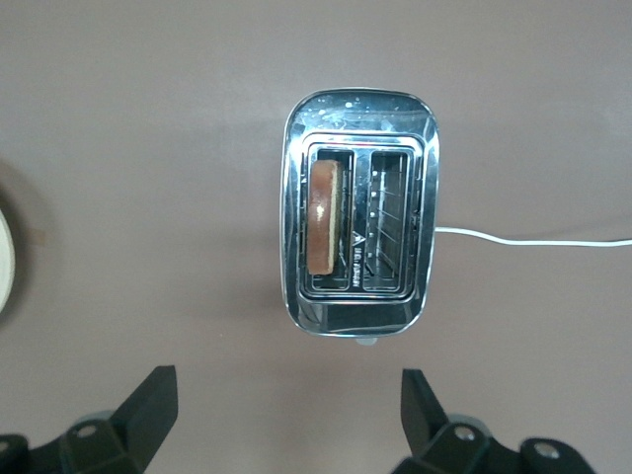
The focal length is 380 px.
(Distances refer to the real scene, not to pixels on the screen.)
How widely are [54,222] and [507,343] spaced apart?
0.709m

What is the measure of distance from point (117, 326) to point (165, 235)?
0.162 m

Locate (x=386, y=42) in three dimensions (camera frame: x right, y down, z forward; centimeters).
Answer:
(9.4, -26.9, 52.3)

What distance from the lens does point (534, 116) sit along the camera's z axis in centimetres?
54.7

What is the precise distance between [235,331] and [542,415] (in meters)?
0.524

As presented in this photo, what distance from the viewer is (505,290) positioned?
1.935ft

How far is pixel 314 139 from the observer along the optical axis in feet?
1.184

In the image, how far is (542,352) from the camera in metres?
0.610

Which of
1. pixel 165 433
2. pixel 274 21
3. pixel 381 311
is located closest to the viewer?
pixel 165 433

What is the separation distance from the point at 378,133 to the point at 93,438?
323mm

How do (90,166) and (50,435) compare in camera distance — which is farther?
(50,435)

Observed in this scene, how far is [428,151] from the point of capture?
367mm

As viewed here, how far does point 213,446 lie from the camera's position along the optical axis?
0.616 metres

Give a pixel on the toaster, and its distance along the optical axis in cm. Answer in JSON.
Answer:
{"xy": [357, 108], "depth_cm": 35.9}

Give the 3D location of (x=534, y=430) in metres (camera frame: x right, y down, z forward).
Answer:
(0.362, 0.321, 0.634)

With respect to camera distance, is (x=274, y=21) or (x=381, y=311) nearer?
(x=381, y=311)

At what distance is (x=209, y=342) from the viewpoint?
585mm

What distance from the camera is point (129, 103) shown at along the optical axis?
0.523 m
